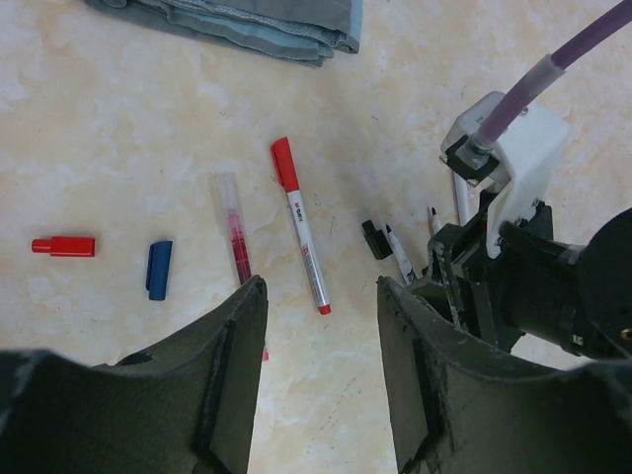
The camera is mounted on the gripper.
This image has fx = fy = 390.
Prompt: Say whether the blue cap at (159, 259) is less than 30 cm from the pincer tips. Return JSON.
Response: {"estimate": true}

